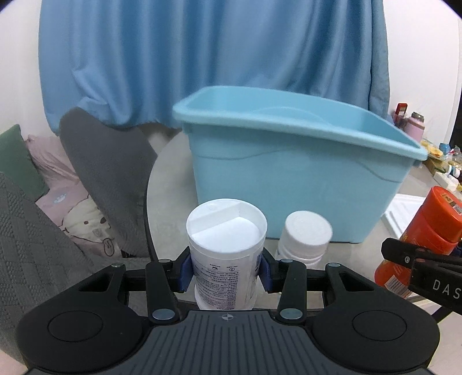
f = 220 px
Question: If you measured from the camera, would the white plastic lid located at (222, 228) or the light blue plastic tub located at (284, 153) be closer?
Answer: Comparing the white plastic lid located at (222, 228) with the light blue plastic tub located at (284, 153), the nearer to the camera is the white plastic lid.

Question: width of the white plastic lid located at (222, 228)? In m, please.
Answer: The breadth of the white plastic lid located at (222, 228) is about 0.043 m.

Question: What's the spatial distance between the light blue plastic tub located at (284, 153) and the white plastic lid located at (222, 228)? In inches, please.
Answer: Measured in 3D, the distance from the light blue plastic tub located at (284, 153) to the white plastic lid located at (222, 228) is 4.9 in.

